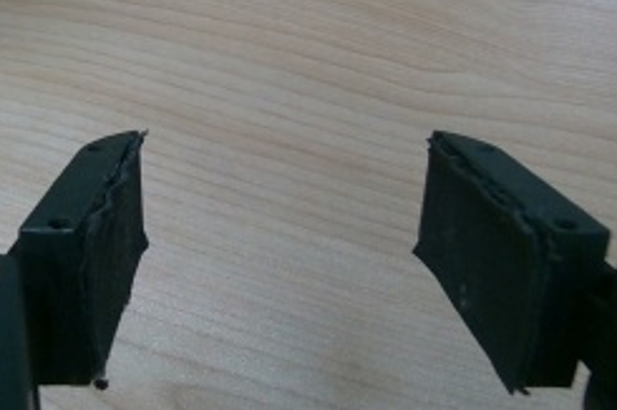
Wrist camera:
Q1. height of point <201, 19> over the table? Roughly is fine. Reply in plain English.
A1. Measured up from the table, point <201, 19> is at 0cm.

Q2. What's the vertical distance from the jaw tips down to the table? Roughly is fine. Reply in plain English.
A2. The tool tip's height over the table is 5cm.

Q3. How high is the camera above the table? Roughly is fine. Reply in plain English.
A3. The lens's height over the table is 14cm.

